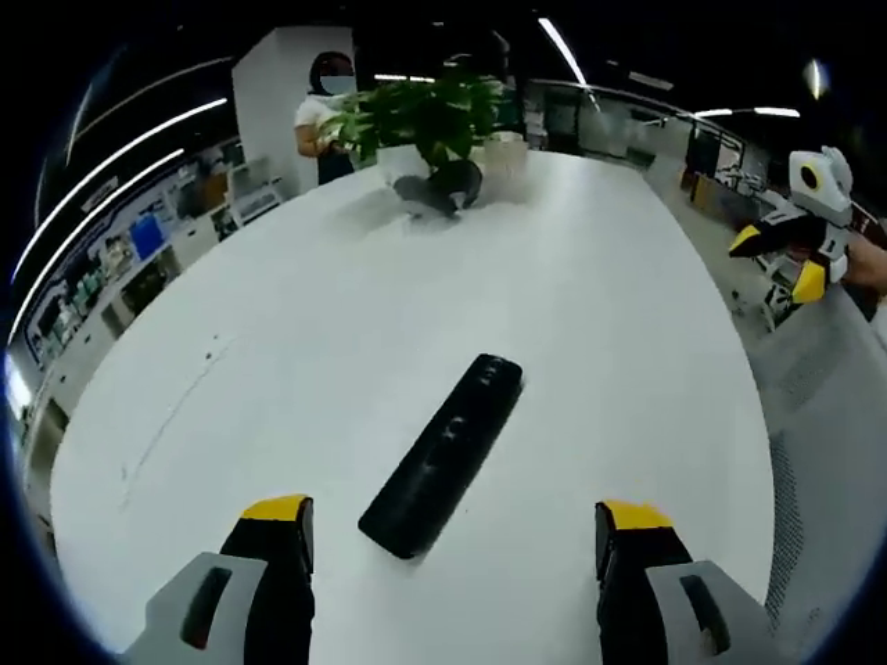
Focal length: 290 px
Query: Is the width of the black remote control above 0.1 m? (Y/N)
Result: N
